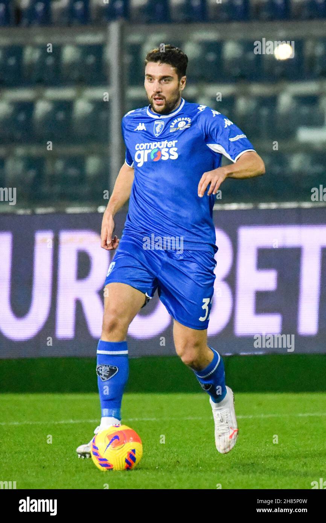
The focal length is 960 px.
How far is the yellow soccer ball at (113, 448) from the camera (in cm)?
453.9
